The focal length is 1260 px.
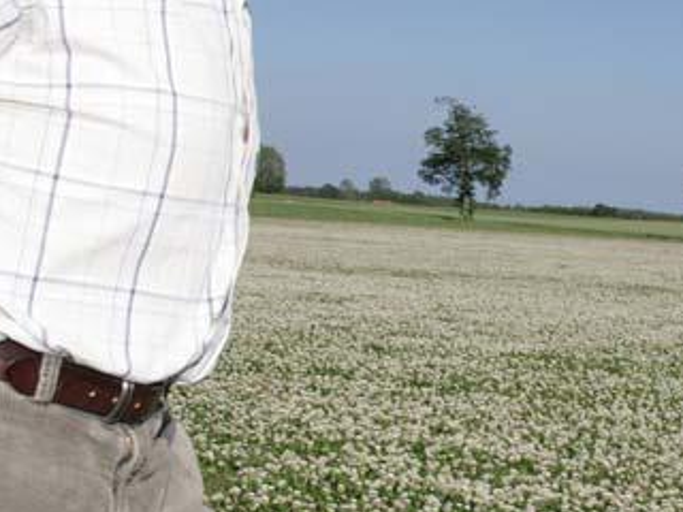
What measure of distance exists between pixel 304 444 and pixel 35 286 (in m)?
9.24

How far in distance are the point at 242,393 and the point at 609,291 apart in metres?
23.5

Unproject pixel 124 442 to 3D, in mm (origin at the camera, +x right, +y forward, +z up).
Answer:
(-393, 2404, -347)

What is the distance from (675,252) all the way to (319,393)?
194 ft

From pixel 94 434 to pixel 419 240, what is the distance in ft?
204

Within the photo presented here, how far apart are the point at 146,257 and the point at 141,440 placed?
358 millimetres

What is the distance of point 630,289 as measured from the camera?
3742cm

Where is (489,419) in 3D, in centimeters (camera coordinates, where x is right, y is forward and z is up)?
(157, 1328, -174)

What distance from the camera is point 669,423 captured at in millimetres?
13680

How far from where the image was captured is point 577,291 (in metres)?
35.2

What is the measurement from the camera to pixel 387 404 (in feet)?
45.7

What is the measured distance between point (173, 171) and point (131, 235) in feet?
0.45

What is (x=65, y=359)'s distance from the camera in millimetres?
2301

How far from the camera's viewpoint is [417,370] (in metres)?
16.9

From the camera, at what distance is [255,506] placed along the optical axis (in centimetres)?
906

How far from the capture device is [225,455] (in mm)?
10720

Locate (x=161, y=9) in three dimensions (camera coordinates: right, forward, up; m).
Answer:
(-0.31, 2.34, 0.43)

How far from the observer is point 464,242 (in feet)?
217
